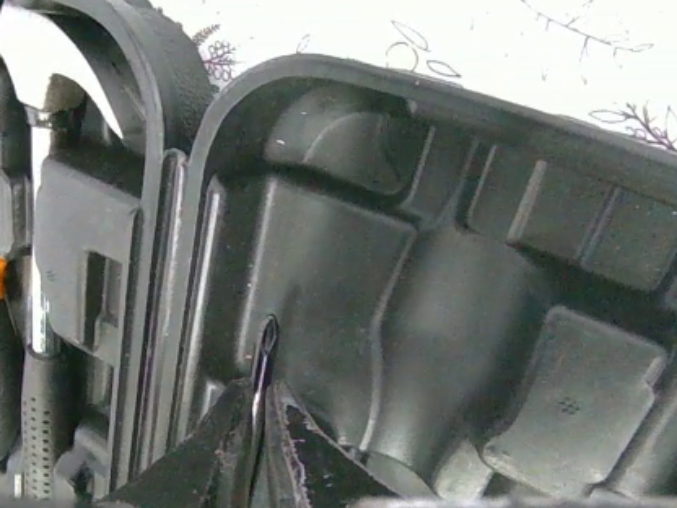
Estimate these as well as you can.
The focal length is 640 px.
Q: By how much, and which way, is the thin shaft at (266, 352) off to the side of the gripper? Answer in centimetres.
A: 0.2 cm right
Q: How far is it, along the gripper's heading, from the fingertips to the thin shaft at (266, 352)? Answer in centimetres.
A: 0.9 cm
